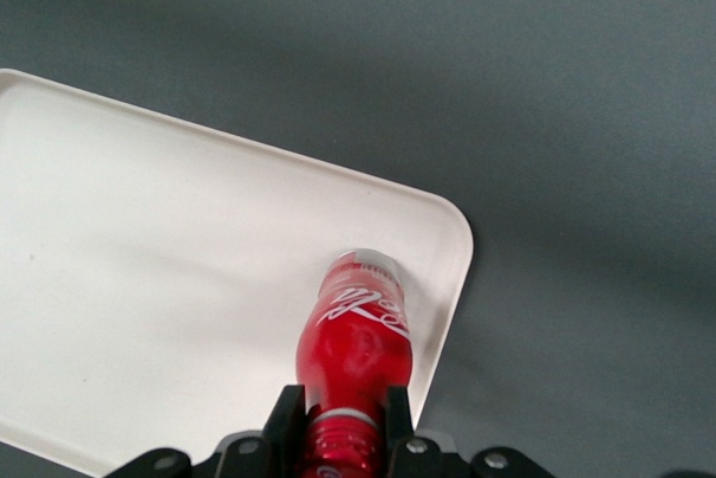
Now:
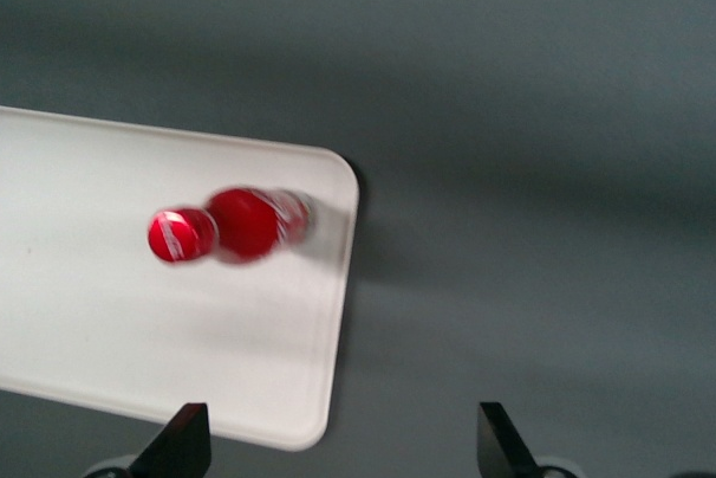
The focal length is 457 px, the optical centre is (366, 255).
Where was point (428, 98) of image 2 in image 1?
[575, 150]
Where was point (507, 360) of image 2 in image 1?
out of view
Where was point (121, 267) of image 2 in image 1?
[145, 298]
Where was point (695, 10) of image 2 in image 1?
out of view
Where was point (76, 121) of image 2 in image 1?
[121, 107]
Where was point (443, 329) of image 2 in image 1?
[548, 440]
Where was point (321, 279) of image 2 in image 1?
hidden
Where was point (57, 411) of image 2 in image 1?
[29, 466]
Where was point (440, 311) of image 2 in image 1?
[547, 417]
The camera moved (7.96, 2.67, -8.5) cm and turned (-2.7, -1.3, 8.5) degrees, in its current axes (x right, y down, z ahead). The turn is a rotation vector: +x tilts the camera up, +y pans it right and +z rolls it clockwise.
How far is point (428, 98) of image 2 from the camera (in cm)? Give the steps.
Match in image 1: (575, 150)
Lens distortion: small
Without the rotation = (575, 150) rotated by (2.7, 1.3, -8.5) degrees = (571, 94)
Shift in x = 571 - 428 = 143 px
Pixels from centre = 571 - 366 = 205 px
Depth = (focal length * move right - pixels from centre * move ahead) / shift = (457 * 7.96 - 205 * (-8.5)) / 143 = (3637.72 - (-1742.5)) / 143 = 5380.22 / 143 = 37.6 cm
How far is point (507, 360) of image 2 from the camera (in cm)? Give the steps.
Match in image 1: out of view, so can't triangulate
Depth ≈ 39.0 cm
